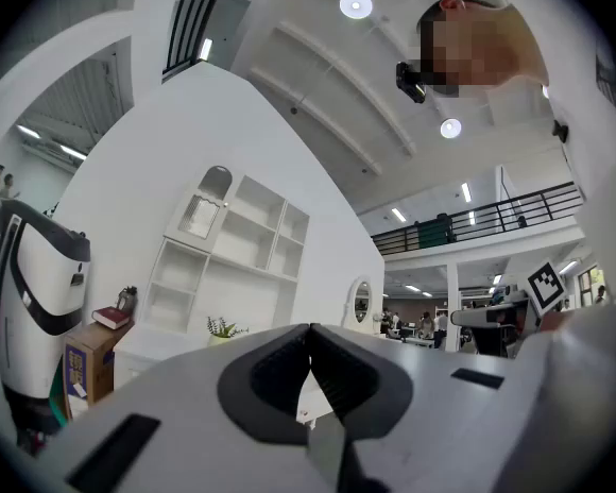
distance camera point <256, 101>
1.63 m.
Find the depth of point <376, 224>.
7.09 m.
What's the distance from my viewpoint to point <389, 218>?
6.54 m.
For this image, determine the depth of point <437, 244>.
3.70 m.
